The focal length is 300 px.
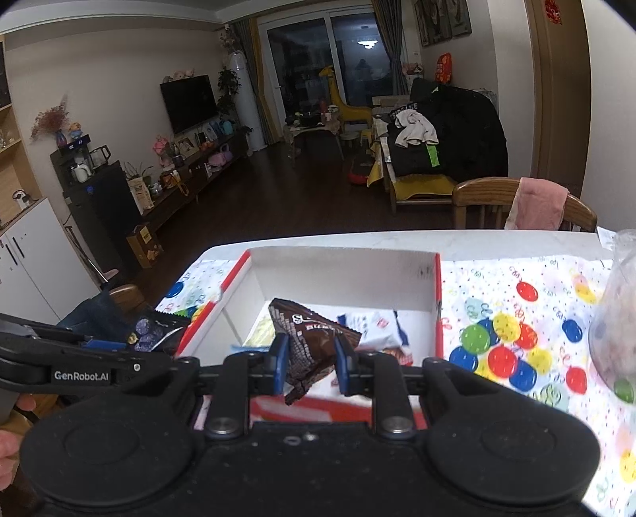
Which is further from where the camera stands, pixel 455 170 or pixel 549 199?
pixel 455 170

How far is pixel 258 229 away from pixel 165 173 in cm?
140.2

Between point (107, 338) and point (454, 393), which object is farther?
point (107, 338)

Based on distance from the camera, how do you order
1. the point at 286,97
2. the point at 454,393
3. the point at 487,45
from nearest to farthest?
the point at 454,393
the point at 487,45
the point at 286,97

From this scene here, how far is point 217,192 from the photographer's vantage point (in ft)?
10.712

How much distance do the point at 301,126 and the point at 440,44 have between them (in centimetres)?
191.7

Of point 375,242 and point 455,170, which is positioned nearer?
point 375,242

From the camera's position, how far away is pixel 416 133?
1.607m

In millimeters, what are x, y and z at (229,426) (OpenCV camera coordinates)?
(-18, 33, 56)

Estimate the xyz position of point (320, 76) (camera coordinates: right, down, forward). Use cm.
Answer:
(14.4, -305.4, 395.2)

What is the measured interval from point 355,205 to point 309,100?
116.75 inches

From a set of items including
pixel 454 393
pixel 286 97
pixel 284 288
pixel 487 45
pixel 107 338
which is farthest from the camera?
pixel 286 97

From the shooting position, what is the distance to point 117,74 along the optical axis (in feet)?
6.486

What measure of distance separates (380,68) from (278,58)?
63.92 inches

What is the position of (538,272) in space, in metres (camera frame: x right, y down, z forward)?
(0.399, 0.003, 0.411)

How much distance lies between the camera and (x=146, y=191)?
2312 millimetres

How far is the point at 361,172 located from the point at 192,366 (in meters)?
2.738

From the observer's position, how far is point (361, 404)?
0.219 m

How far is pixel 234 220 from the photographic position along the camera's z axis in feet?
8.315

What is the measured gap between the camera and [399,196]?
194.6 centimetres

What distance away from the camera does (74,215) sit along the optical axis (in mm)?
1814

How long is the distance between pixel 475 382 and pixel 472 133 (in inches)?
76.73

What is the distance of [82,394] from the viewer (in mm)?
101
